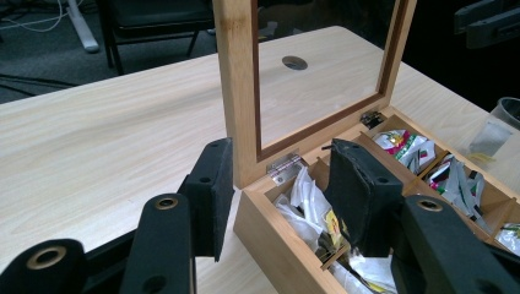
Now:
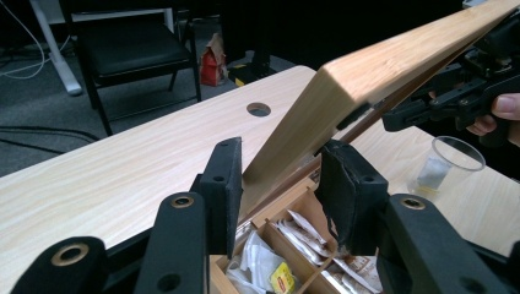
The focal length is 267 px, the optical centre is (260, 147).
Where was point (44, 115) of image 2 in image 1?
[60, 70]
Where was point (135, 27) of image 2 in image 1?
out of view
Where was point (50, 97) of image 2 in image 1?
[67, 52]
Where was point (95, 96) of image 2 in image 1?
[113, 51]
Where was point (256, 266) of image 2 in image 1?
[310, 203]
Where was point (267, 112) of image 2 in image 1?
[304, 66]
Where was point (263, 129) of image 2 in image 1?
[299, 82]
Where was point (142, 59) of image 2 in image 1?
[165, 14]
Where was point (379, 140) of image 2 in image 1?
[423, 105]
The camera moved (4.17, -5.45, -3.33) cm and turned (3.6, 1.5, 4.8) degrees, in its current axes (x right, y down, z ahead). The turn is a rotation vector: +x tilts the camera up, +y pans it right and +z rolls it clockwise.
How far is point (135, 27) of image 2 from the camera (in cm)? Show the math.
In image 1: out of view, so can't triangulate
Depth by eye ≈ 122.7 cm
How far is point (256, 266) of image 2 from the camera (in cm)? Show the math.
In image 1: (310, 203)
Lens distortion: small
With the camera's turn undone = (310, 203) rotated by (-3.6, -1.5, -4.8) degrees = (309, 216)
Parallax in x = 309 - 256 = 53 px
Pixels from centre = 309 - 260 = 49 px
Depth = (focal length × move right - pixels from centre × move ahead) / parallax = (267 × 4.17 - 49 × (-3.33)) / 53 = (1113.39 - (-163.17)) / 53 = 1276.56 / 53 = 24.1 cm
